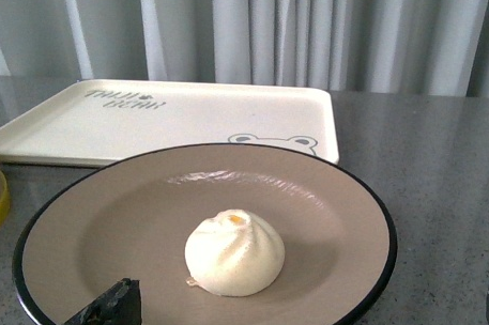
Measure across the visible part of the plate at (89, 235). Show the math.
Actual span ≈ 20.8 cm
Opposite edges: (13, 273), (396, 244)
Span in the image = √((396 − 13)² + (273 − 244)²) = 384 px
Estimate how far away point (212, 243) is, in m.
0.237
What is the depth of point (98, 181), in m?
0.309
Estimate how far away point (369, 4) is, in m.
0.641
